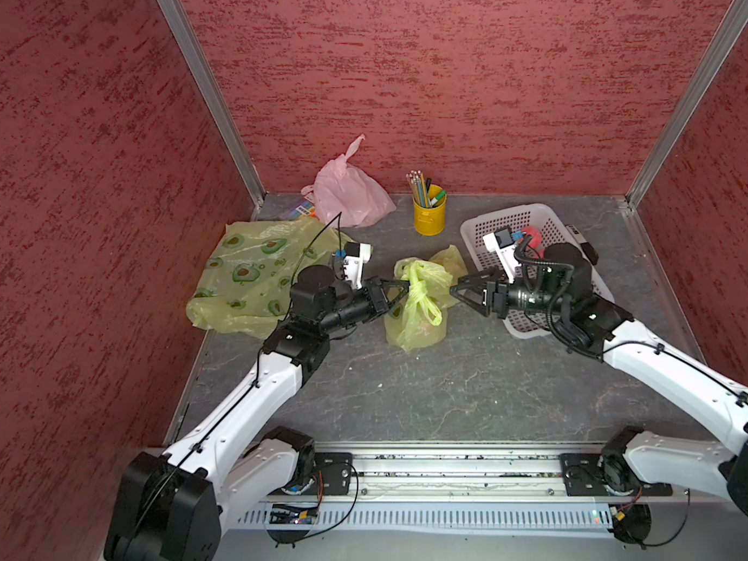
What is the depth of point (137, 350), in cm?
75.6
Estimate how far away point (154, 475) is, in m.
0.405
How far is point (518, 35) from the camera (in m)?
0.876
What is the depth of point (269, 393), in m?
0.515
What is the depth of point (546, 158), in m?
1.149
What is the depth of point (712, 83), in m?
0.937
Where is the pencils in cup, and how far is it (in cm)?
(420, 186), 104.0 cm
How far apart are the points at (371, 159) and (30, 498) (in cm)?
93.8
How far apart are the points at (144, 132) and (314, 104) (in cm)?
38.5
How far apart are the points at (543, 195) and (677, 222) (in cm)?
36.9
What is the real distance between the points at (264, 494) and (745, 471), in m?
0.617
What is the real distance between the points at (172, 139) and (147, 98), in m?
0.101
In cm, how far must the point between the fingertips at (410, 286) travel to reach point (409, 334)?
10.0
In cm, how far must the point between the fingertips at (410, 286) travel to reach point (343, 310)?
14.5
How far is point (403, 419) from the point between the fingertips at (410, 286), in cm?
29.7
